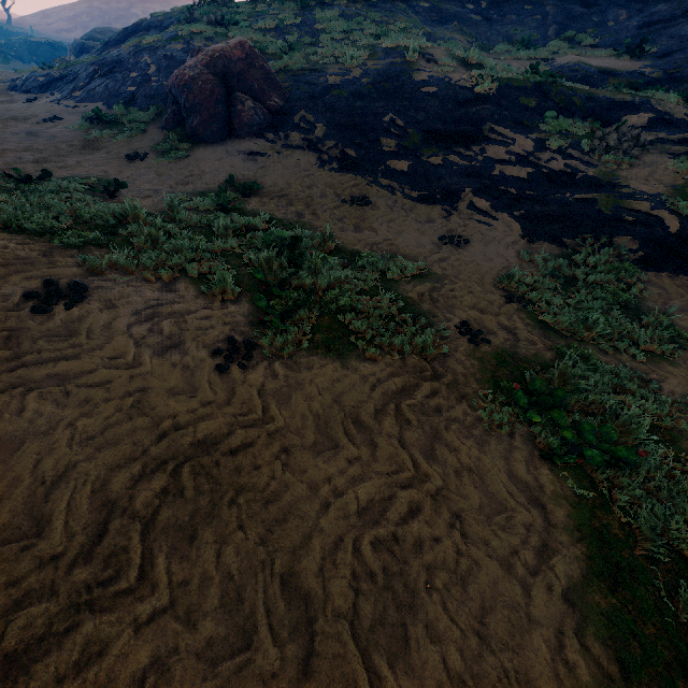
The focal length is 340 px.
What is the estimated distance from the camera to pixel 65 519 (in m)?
2.12

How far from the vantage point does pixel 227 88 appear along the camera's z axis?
1148 cm

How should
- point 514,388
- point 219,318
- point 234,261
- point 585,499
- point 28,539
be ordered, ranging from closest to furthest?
point 28,539 → point 585,499 → point 514,388 → point 219,318 → point 234,261

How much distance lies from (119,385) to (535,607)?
11.5 ft

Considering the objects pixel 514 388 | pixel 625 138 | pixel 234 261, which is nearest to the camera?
pixel 514 388

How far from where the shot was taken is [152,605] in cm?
186

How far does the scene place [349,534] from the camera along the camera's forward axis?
92.6 inches

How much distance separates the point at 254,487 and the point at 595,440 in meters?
2.96

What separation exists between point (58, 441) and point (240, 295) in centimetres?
275

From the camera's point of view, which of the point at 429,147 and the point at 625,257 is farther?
the point at 429,147

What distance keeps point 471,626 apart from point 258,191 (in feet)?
30.2

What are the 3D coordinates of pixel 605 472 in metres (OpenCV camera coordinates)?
(2.35, 1.15, 3.08)

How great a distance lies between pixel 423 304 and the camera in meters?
5.29

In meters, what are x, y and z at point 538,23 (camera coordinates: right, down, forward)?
(9.83, -16.25, 17.42)

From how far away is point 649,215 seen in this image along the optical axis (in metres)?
7.28

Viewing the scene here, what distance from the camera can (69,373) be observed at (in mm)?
2996

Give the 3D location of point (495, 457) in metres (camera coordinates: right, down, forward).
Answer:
(1.34, 1.01, 3.05)

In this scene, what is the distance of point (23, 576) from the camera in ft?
6.12

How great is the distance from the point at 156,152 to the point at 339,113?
5.91 meters

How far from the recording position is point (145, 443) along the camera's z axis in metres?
2.64

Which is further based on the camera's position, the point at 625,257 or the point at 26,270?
the point at 625,257

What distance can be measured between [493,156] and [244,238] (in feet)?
24.0

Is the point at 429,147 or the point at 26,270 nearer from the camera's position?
the point at 26,270
